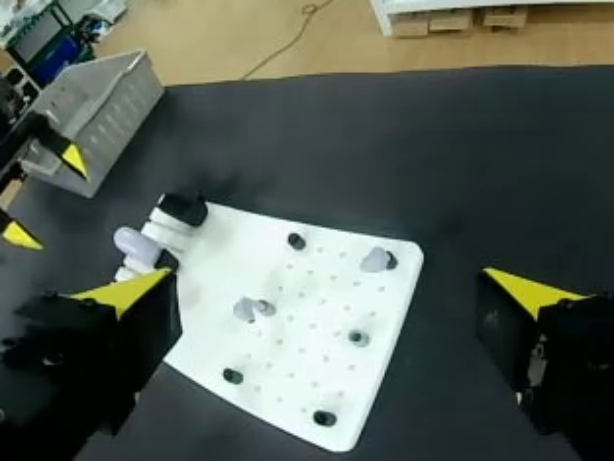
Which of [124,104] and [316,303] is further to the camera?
[124,104]

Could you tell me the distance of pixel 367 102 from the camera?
39.8 centimetres

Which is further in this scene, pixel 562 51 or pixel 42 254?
pixel 562 51

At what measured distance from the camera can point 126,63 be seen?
60.6cm

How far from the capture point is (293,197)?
0.379 metres

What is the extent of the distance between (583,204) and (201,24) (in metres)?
2.936

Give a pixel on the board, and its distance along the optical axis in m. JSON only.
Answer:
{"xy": [332, 412], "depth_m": 0.258}

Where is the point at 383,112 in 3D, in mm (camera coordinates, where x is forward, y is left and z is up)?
(382, -73, 112)

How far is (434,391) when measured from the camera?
0.243 m

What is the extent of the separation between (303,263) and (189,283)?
0.379ft

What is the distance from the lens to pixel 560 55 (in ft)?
3.915

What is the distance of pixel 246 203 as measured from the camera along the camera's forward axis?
0.403m

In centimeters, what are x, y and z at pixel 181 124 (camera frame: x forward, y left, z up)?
(53.5, 17.3, 13.8)

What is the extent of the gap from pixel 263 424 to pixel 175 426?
0.085 meters

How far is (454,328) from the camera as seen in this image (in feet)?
0.843

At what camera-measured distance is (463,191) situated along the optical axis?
301 mm

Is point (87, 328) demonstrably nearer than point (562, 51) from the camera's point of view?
Yes

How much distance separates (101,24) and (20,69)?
43.71 inches
